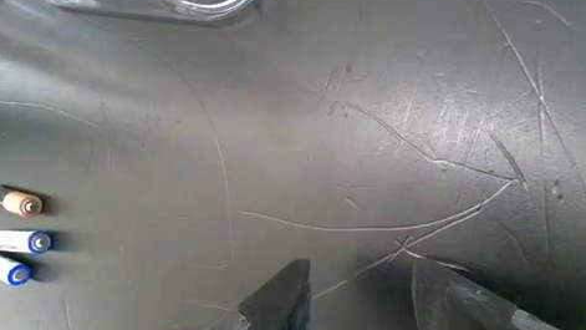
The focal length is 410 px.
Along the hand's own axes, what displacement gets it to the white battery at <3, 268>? left by 16.1 cm, down by 3.7 cm and forward by 7.1 cm
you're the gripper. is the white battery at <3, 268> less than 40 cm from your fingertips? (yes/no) yes
